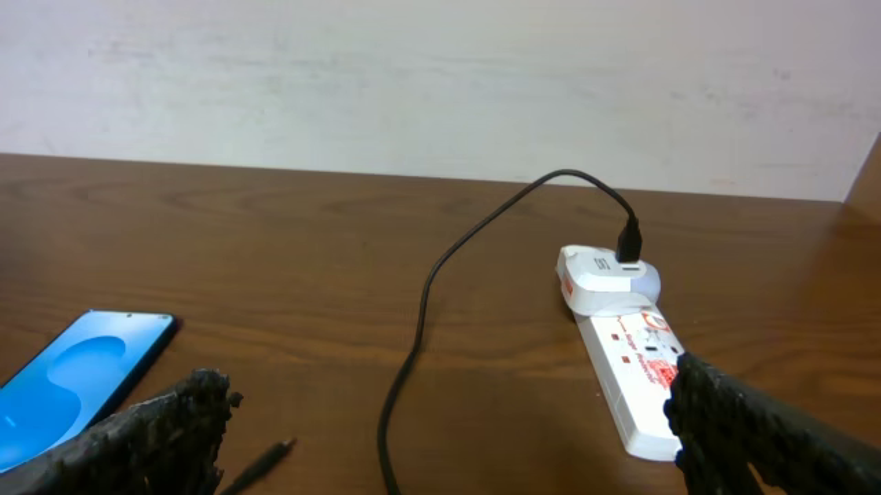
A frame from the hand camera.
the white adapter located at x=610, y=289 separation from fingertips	27.9cm.
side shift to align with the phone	Left by 22.9cm.
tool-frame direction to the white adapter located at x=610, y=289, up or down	Down.
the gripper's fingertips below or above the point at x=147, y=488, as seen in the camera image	Above.
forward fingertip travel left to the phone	14.4cm.
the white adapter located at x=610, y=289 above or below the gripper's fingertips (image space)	Above.
